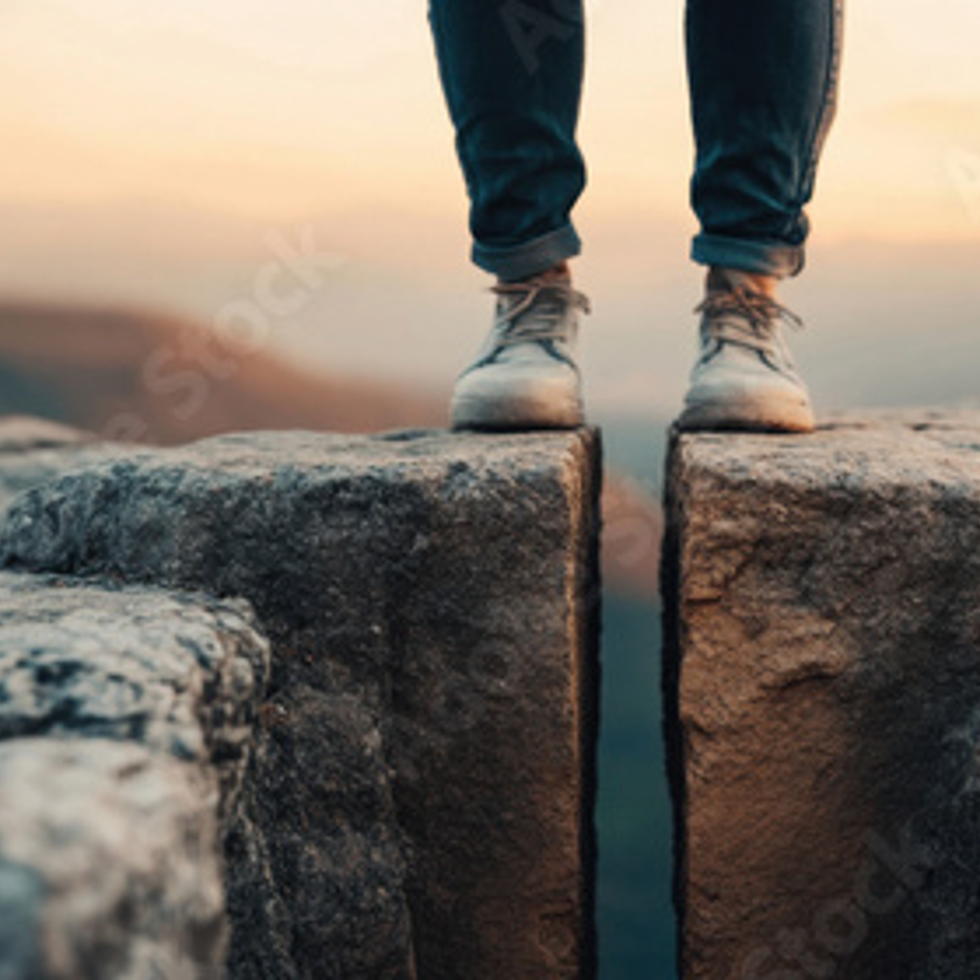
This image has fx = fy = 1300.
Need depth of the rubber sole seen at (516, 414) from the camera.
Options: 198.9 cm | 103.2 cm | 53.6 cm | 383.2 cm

103.2 cm

